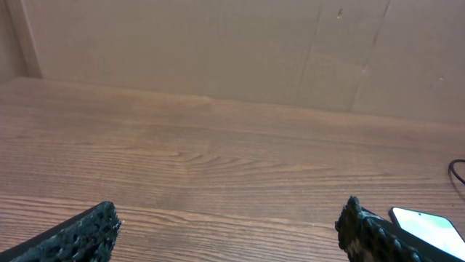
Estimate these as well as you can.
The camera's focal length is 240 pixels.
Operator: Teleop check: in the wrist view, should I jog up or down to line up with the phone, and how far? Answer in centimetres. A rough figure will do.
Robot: Down by 17cm.
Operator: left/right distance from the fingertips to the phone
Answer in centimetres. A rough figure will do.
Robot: Right by 26cm.
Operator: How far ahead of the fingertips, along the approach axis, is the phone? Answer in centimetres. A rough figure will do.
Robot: Roughly 15cm.
